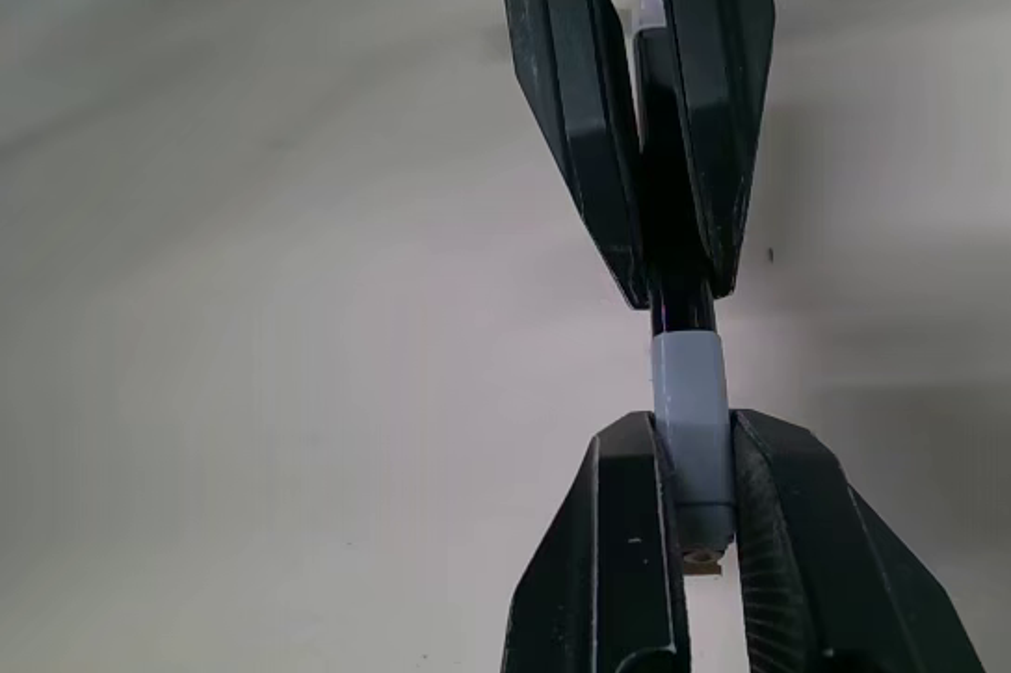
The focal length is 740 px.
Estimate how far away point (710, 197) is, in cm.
10.0
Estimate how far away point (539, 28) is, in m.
0.101
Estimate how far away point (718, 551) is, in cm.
9.2
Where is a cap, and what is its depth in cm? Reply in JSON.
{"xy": [684, 395], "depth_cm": 9.5}
